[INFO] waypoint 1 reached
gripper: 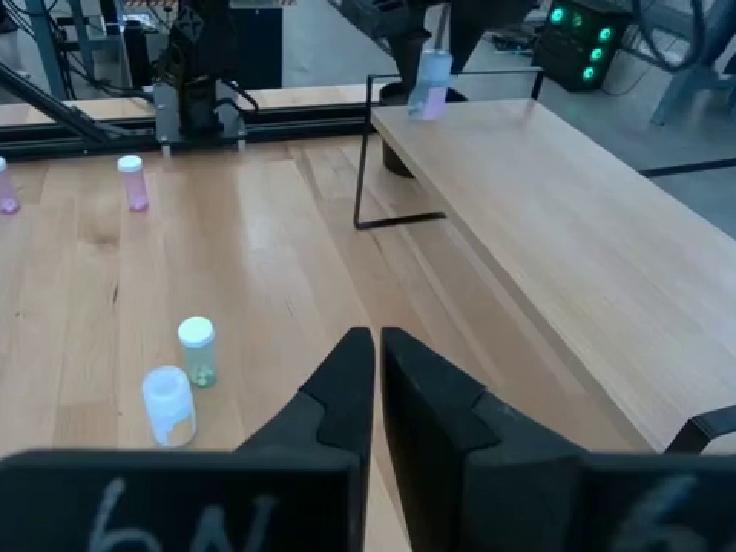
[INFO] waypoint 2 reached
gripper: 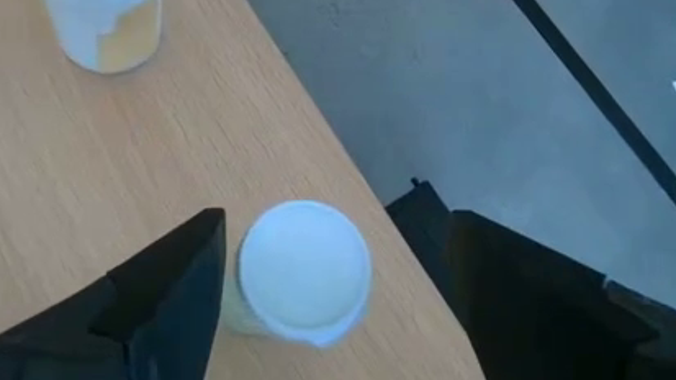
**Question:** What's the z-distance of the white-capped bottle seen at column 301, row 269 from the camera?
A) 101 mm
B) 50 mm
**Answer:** A

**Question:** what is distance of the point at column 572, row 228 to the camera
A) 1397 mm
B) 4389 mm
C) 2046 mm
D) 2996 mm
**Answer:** A

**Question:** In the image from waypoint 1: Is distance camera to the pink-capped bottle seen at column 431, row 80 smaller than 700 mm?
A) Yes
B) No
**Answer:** A

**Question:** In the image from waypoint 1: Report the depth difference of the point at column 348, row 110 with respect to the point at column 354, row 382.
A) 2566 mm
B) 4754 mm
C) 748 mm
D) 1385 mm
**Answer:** C

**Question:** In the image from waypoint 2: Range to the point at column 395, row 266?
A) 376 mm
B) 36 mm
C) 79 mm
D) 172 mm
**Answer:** D

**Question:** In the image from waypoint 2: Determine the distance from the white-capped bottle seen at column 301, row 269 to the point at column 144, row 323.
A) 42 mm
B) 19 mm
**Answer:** A

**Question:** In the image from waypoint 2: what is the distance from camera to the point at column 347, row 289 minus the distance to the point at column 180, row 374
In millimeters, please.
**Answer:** 26 mm.

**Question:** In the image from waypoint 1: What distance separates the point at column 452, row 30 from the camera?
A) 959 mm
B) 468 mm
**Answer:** B

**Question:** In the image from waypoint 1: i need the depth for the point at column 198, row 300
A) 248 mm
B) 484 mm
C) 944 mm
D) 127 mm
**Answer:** B

